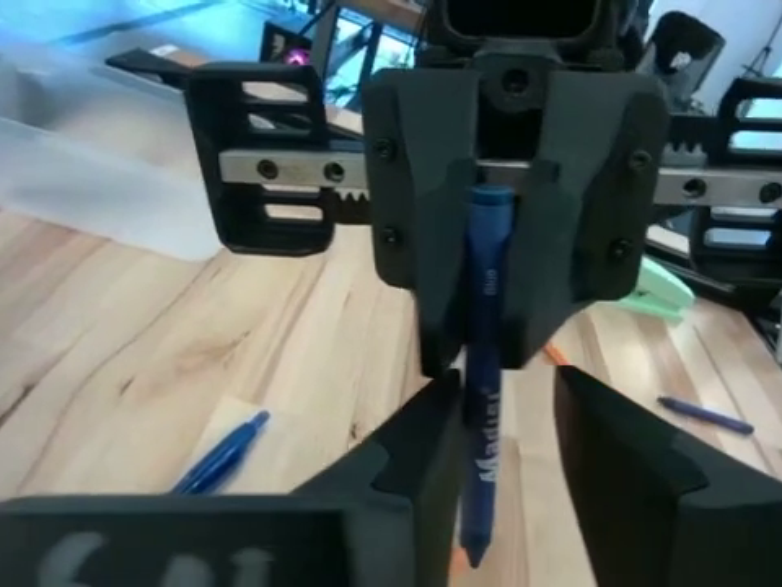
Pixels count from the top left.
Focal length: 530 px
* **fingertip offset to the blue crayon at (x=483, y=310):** Left by 0 inches; up by 1 inch; back by 1 inch
